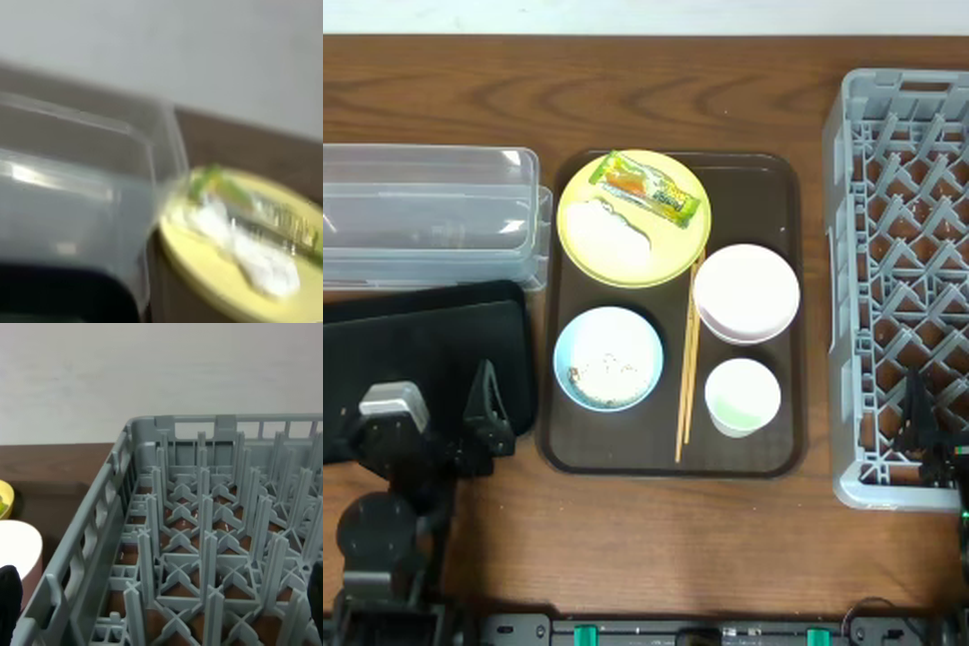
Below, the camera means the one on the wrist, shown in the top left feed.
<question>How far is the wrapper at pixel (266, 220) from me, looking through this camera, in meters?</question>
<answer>0.431 m</answer>
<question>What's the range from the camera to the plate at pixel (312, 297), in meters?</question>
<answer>0.375 m</answer>
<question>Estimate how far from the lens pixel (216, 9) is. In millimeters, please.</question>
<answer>575 mm</answer>
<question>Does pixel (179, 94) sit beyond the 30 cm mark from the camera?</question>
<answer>yes</answer>
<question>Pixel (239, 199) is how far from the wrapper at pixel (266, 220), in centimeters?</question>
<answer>3.0 cm</answer>
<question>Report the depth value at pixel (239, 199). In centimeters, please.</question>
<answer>43.6 cm</answer>
